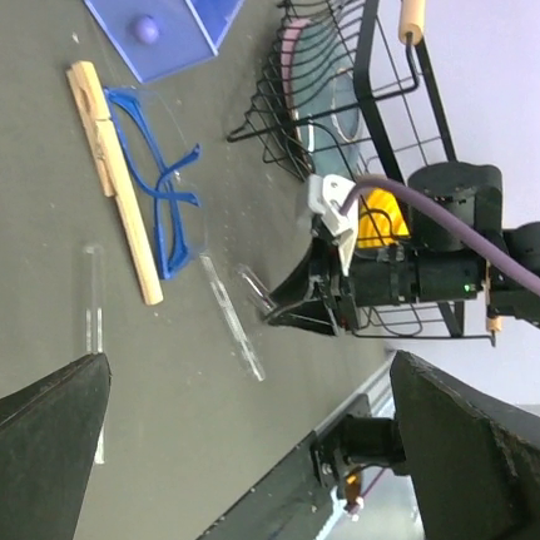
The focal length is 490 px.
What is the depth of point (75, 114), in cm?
34.2
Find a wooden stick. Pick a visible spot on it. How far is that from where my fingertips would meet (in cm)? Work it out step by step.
Where the fingertips would meet: at (247, 364), depth: about 14.9 cm
Wooden stick: at (83, 80), depth: about 33.2 cm
Forward = object depth - fingertip depth = 33.2 - 14.9 = 18.3 cm
Right of the fingertips: about -11.1 cm
Down from the fingertips: about -17.0 cm
Distance = sqrt(forward^2 + right^2 + down^2) = sqrt(18.3^2 + (-11.1)^2 + (-17.0)^2) = 27.3 cm
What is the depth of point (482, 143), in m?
0.807
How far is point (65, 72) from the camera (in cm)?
33.8
